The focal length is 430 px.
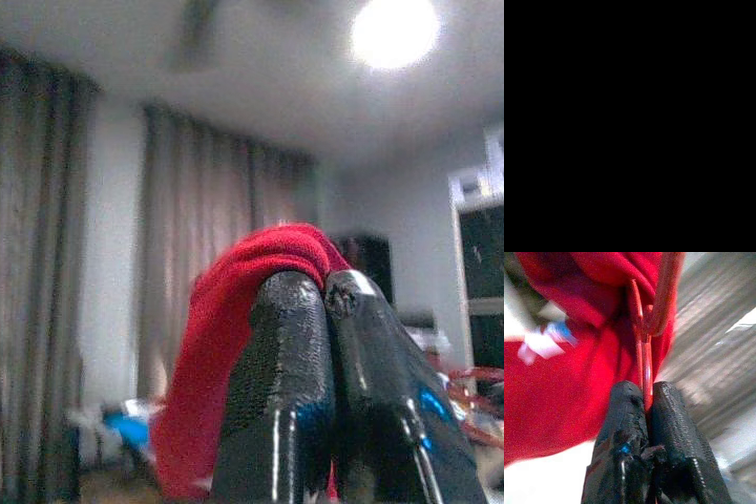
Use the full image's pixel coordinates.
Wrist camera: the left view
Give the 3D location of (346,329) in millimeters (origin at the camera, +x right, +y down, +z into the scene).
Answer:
(16, 13, 70)

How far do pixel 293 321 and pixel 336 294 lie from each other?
0.053 feet

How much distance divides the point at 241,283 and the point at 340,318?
30 millimetres

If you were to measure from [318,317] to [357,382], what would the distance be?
0.01m

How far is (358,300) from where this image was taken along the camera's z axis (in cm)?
7.6

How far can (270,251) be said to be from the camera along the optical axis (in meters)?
0.10

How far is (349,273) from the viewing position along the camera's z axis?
0.09 meters

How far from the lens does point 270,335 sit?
0.07 metres

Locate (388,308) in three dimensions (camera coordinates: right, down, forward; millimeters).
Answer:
(25, 11, 76)

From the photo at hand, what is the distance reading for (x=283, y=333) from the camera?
0.07 metres

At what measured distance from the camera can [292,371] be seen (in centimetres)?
6.0

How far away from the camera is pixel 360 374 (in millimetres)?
61

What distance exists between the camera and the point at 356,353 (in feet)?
0.21
